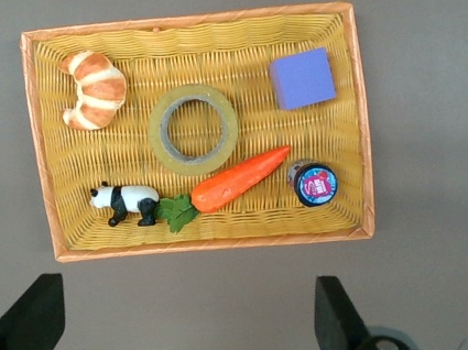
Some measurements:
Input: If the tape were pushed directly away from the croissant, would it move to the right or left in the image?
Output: right
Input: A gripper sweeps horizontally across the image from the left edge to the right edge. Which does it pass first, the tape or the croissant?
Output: the croissant
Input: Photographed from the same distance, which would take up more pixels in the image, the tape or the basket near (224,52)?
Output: the basket
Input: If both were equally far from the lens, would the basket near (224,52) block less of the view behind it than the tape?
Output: no
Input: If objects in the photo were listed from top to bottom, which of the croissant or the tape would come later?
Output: the tape
